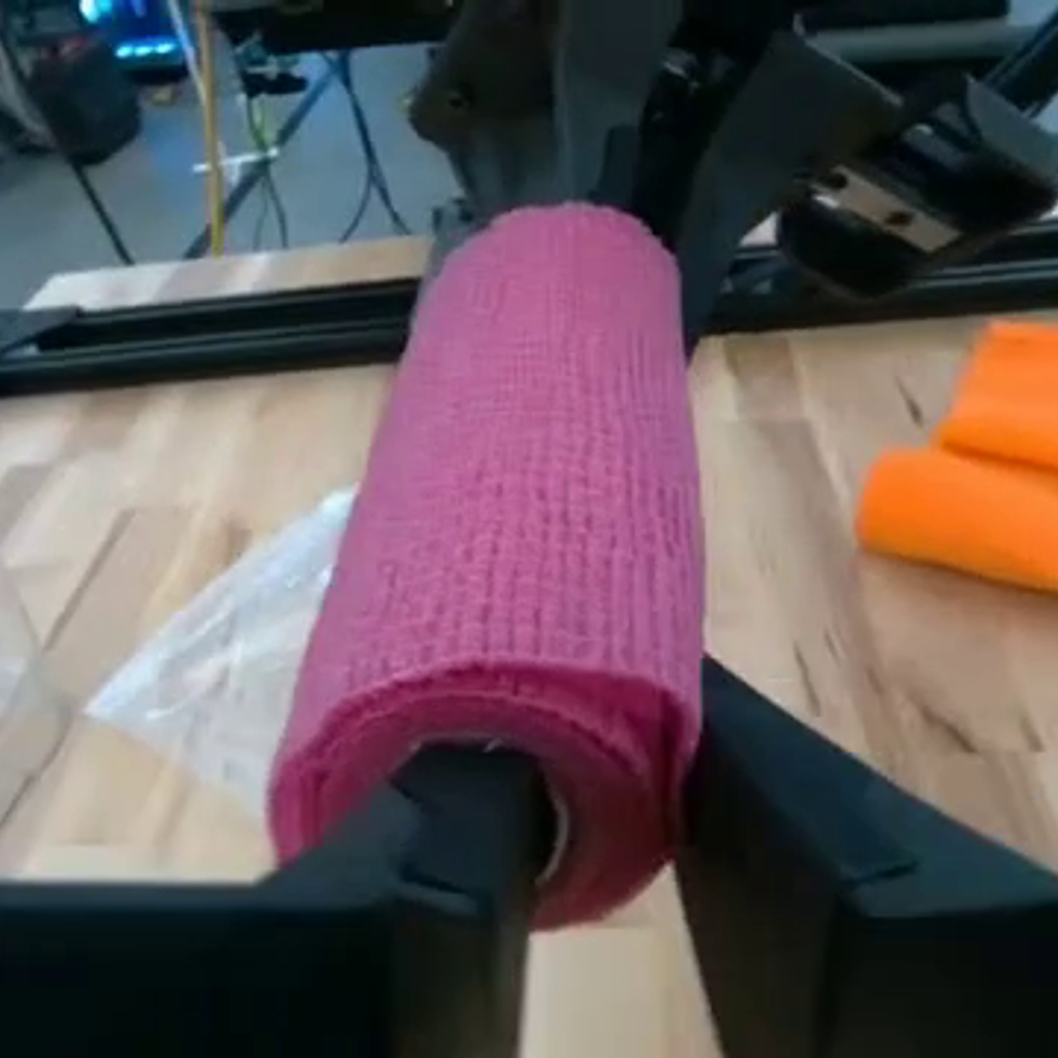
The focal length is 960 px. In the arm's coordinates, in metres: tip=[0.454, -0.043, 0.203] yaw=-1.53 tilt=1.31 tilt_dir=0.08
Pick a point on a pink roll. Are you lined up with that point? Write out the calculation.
Pink roll: at (506, 627)
Spot straight below the gripper: (607, 704)
Offset right in the image ~ -0.008 m
Offset up in the image ~ -0.016 m (as if seen from straight overhead; perspective puts the point's pixel above the landing spot)
Image right, in the arm's axes = (cos(yaw), sin(yaw)) = (cos(-1.53), sin(-1.53)) = (0.041, -0.999)
Image up, in the arm's axes = (-sin(yaw), cos(yaw)) = (0.999, 0.041)
Move = offset right * image right + offset up * image up = -0.008 * (0.041, -0.999) + (-0.016) * (0.999, 0.041) = (-0.016, 0.007) m
Target = tip + move = (0.454, -0.043) + (-0.016, 0.007) = (0.438, -0.036) m
Length of the move = sqrt((-0.016)**2 + 0.007**2) = 0.017 m
Lined up (within 0.02 m)? 0.017 < 0.02, so yes
